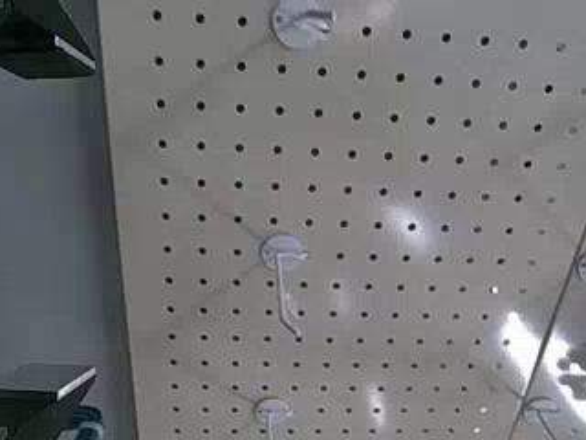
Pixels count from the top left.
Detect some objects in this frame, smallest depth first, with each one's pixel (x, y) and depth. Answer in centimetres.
- white pegboard hook: [282, 253], 33.2 cm
- white pegboard hook: [270, 411], 39.5 cm
- white pegboard hook: [539, 409], 41.6 cm

